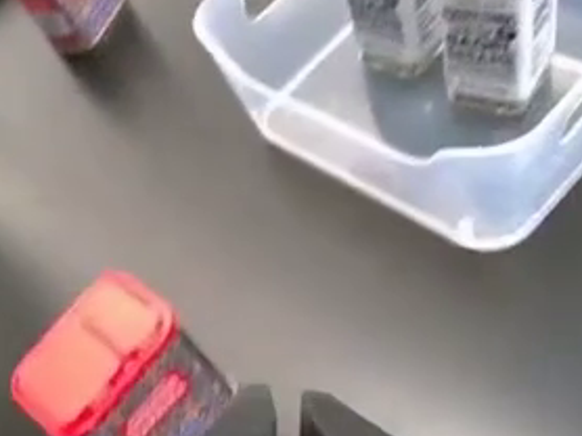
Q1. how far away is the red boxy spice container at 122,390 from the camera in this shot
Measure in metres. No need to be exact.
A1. 0.26 metres, roughly.

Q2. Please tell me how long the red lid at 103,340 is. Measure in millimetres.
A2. It measures roughly 67 millimetres.

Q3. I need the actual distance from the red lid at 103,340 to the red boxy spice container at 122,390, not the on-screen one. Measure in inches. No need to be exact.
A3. Straight line: 1 inch.

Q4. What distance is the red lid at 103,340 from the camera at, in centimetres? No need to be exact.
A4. The depth is 27 centimetres.

